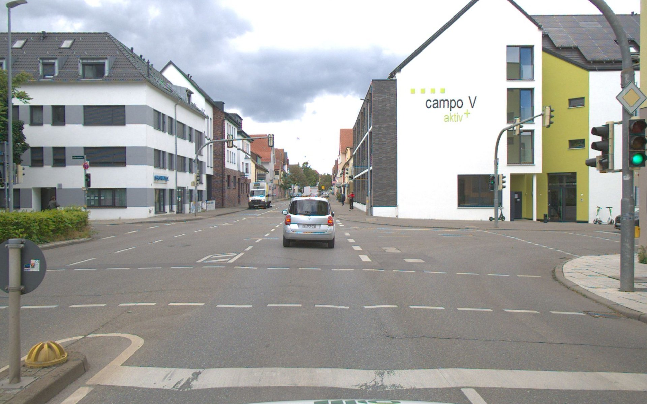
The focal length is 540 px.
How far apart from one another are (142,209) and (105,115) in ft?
22.2

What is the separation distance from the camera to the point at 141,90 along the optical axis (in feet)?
125

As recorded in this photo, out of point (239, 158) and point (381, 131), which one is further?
point (239, 158)

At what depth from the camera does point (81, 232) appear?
75.9 feet

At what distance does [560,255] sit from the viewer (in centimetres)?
1672

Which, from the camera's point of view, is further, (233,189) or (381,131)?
(233,189)

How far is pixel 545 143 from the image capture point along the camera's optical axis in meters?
41.6

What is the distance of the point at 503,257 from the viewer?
15678 mm

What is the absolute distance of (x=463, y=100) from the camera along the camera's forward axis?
3920 centimetres

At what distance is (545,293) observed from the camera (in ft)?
32.0

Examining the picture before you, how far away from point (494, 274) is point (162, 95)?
3538cm

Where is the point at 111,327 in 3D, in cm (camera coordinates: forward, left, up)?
(654, 261, -148)

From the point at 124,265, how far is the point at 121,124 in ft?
90.2

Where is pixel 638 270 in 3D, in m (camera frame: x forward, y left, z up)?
(12.57, -7.15, -1.59)

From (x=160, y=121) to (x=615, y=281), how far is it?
1441 inches

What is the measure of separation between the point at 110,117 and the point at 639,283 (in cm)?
3554

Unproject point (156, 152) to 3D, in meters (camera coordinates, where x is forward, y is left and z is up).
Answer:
(40.51, 12.82, 3.31)

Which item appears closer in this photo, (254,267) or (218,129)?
(254,267)

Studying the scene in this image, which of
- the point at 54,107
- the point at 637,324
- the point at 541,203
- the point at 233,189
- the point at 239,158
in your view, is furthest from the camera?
the point at 239,158

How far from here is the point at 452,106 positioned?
129ft

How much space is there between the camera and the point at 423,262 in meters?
14.0

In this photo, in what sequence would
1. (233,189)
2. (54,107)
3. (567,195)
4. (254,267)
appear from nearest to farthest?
(254,267)
(54,107)
(567,195)
(233,189)

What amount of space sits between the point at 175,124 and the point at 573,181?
31.6 meters
